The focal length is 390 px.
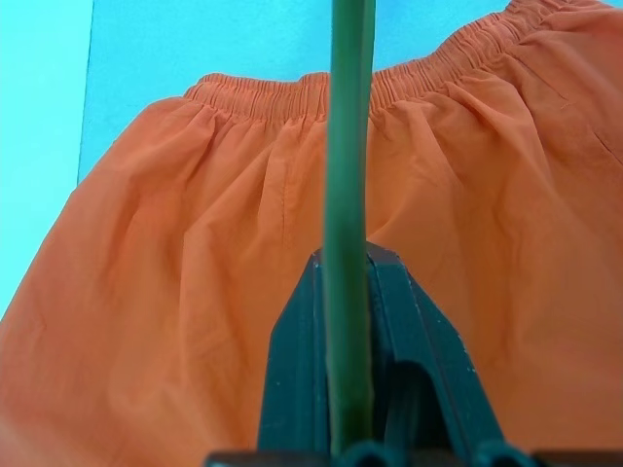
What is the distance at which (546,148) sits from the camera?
182 mm

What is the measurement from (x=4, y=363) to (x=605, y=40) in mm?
339

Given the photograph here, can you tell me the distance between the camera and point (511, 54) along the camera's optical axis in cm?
20.1

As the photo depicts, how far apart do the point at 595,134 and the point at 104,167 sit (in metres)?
0.26

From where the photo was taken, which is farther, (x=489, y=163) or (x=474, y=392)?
(x=489, y=163)

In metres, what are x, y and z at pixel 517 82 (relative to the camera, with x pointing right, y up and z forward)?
(0.105, 0.077, 0.194)

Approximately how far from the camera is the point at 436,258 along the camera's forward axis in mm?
172

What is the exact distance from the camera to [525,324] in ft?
0.53

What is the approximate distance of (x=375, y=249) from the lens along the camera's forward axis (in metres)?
0.08

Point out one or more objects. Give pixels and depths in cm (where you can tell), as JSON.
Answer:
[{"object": "wire", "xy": [348, 195]}, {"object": "shorts", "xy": [176, 244], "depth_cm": 20.9}]

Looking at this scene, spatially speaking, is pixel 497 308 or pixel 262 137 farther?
pixel 262 137

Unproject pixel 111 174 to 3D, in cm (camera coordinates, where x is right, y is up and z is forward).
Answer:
(-11.4, 3.3, 21.6)

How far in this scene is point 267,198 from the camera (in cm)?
20.4

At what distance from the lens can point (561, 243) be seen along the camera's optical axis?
0.539 feet

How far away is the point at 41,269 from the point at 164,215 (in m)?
0.07

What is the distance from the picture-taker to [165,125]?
0.753 ft

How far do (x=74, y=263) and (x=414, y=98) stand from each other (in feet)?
0.68

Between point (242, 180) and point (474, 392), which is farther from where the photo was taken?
point (242, 180)
